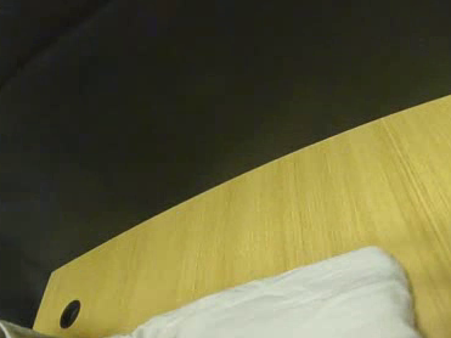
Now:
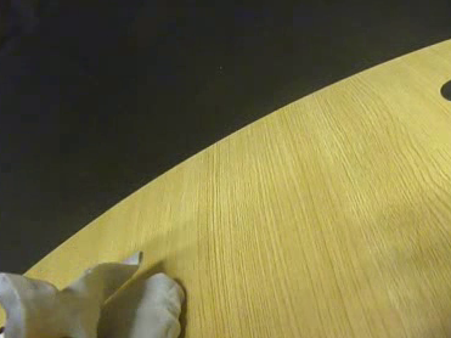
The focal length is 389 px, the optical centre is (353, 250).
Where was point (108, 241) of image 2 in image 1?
[248, 210]
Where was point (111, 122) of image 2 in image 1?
[283, 75]
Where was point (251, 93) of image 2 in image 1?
[436, 72]
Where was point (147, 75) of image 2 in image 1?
[344, 31]
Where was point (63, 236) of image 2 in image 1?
[171, 202]
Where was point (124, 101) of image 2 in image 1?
[308, 54]
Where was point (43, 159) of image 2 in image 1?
[182, 106]
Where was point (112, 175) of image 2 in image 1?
[258, 137]
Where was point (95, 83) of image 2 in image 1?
[283, 26]
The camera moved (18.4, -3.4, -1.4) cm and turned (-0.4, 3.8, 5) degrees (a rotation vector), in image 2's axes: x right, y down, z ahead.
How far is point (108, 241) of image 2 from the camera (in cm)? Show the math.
Match in image 1: (248, 210)
Lens distortion: too large to triangulate
Estimated depth: about 48.4 cm
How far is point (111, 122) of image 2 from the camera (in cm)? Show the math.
Match in image 1: (283, 75)
Lens distortion: too large to triangulate
Estimated depth: about 40.3 cm
